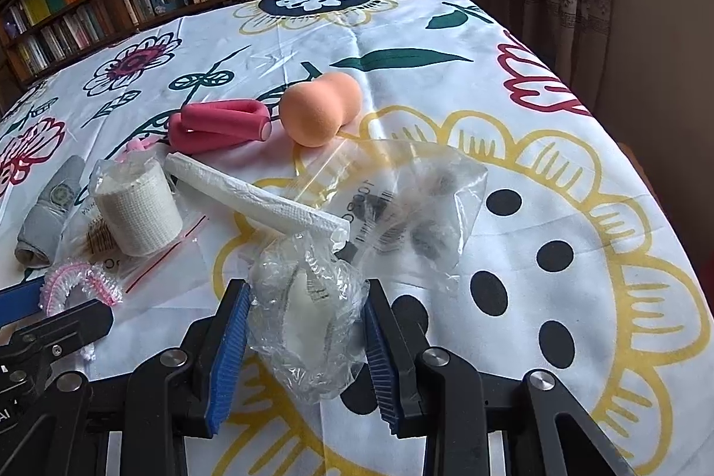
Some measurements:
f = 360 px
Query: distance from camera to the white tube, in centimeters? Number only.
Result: 17.5
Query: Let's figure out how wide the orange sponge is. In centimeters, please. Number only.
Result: 3.5
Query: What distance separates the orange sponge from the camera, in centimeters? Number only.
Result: 19.5
